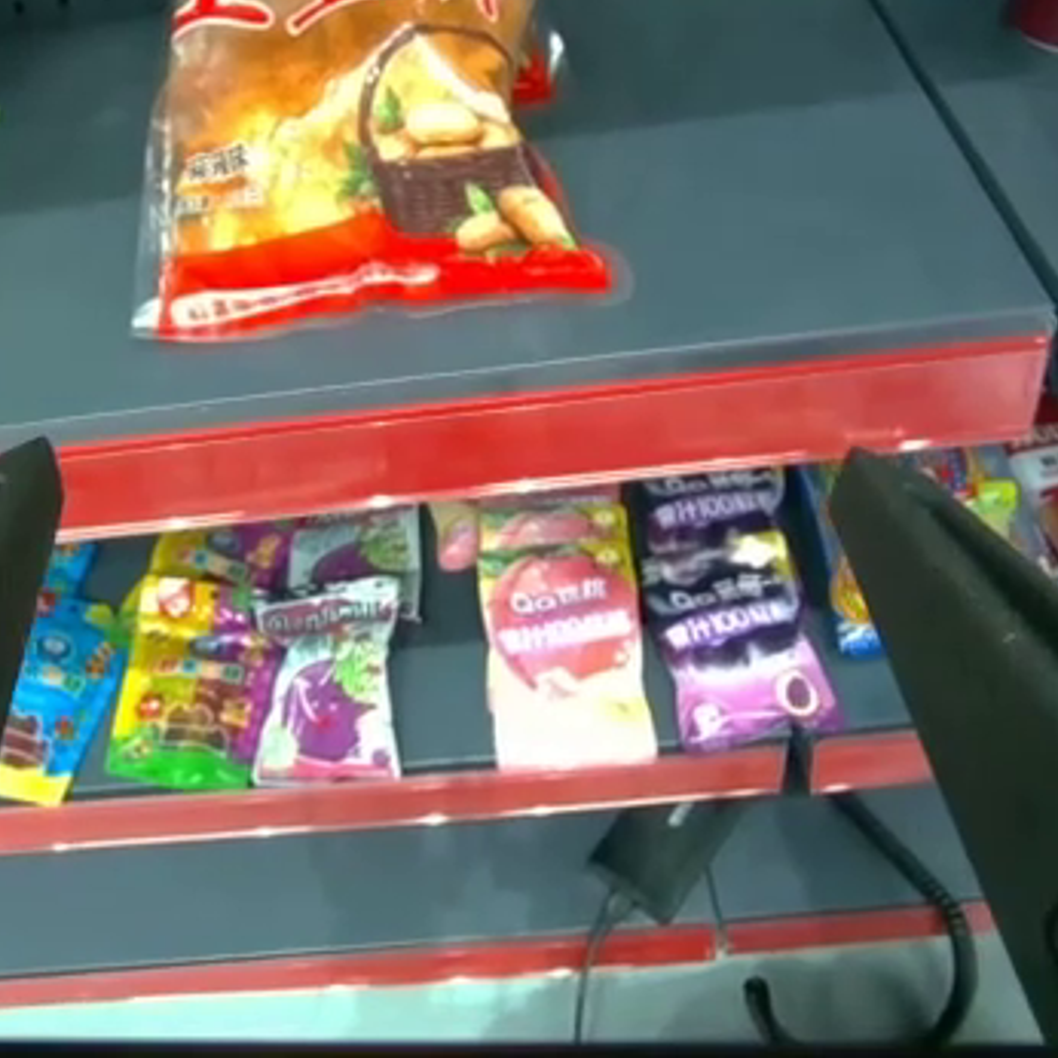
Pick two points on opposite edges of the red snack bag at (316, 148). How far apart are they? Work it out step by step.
Physical size: about 14.8 cm
Opposite edges: (151, 148), (530, 148)
Size in pixels = 530 - 151 = 379 px
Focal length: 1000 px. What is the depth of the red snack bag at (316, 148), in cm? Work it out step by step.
Depth = focal length * physical size / size in pixels = 1000 * 14.8 / 379 = 39.1 cm
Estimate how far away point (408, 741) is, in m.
0.725
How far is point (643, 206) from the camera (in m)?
0.410
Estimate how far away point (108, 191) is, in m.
0.455
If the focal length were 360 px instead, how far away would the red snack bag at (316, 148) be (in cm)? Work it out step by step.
Depth = focal length * physical size / size in pixels = 360 * 14.8 / 379 = 14.1 cm
